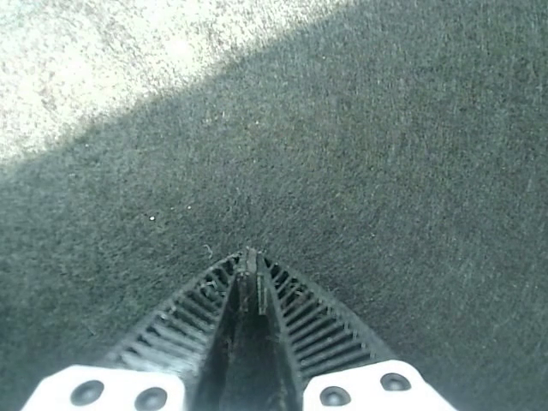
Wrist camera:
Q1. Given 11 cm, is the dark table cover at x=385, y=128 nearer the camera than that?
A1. Nope

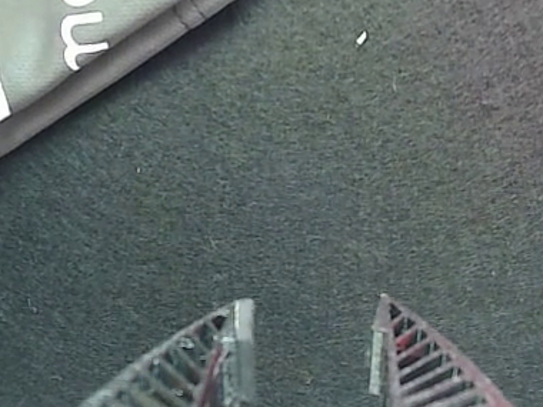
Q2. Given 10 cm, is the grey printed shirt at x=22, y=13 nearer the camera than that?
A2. Nope

